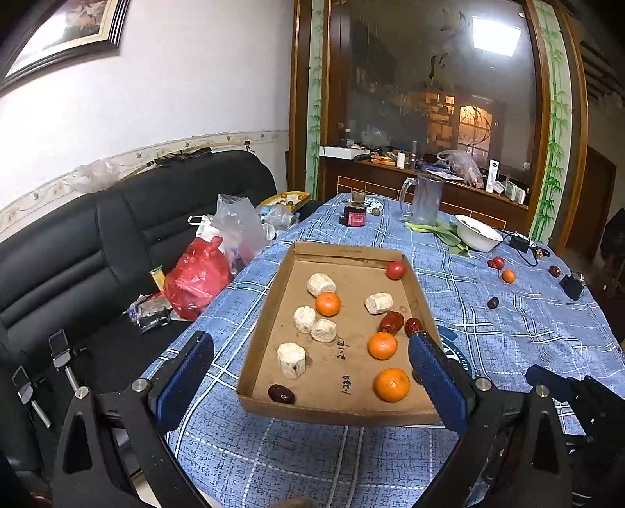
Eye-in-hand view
Which is closer to where the photo was taken from, point (470, 307) or the tray at (263, 313)? Answer in a sentence.

Depth-wise, of point (470, 307) and the tray at (263, 313), the nearer is the tray at (263, 313).

Which is closer to where the photo was taken from, point (240, 140) or point (350, 84)? Answer in a sentence.

Depth-wise, of point (240, 140) and point (350, 84), the nearer is point (350, 84).

Which is closer to where the photo was taken from, point (192, 86) or point (374, 215)? Answer in a sentence.

Depth-wise, of point (192, 86) and point (374, 215), the nearer is point (374, 215).

